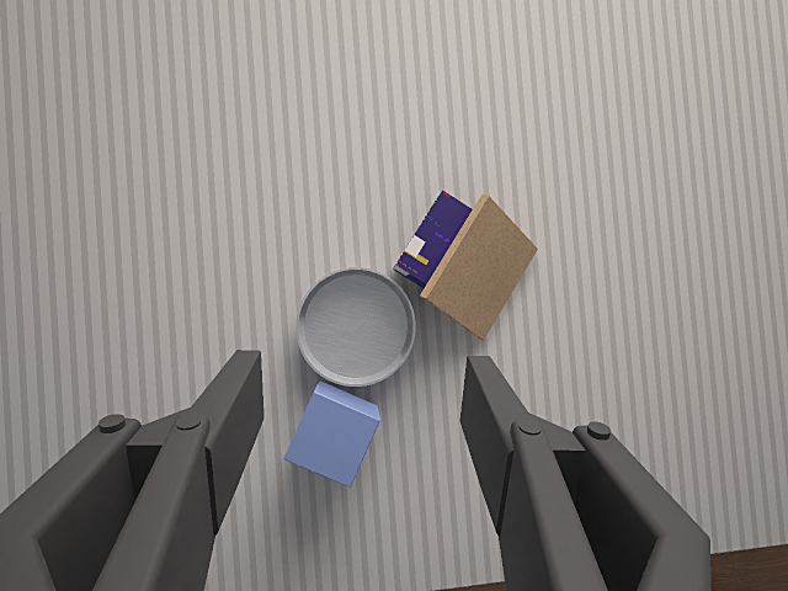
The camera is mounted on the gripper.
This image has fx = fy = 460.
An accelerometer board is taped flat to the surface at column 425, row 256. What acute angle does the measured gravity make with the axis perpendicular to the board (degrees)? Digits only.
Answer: 0
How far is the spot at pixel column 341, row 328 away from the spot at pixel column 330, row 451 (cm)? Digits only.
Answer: 11.2
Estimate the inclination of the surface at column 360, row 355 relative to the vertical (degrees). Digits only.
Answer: 90
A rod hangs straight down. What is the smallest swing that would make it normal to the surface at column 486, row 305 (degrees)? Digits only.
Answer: 33
